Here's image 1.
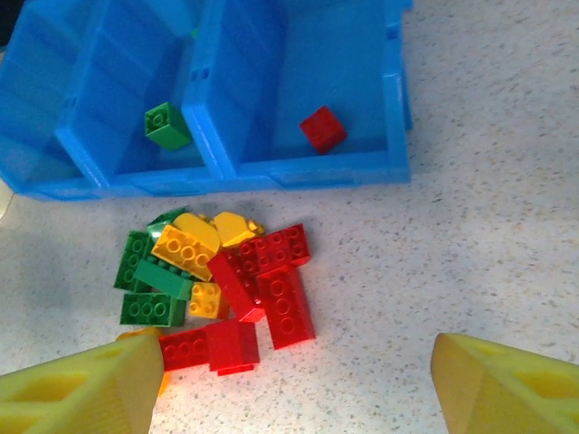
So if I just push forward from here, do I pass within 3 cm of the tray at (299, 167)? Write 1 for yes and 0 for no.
1
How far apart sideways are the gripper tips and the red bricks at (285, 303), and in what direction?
0.7 cm to the left
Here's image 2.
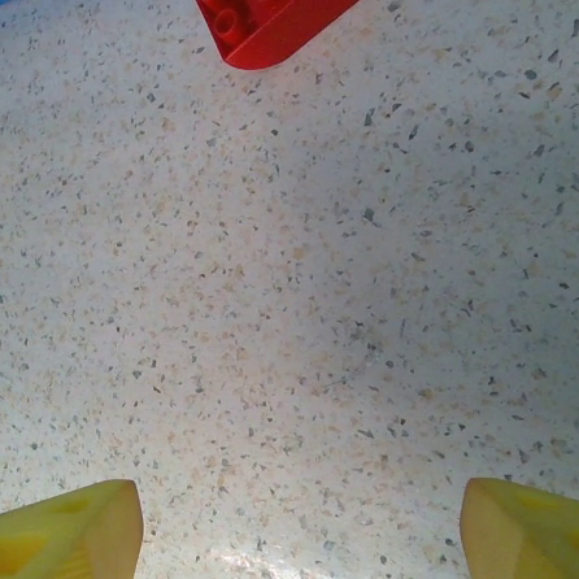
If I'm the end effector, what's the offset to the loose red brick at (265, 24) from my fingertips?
1.1 cm to the left, then 8.5 cm up, then 11.8 cm forward
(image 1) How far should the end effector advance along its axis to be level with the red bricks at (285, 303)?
16.4 cm
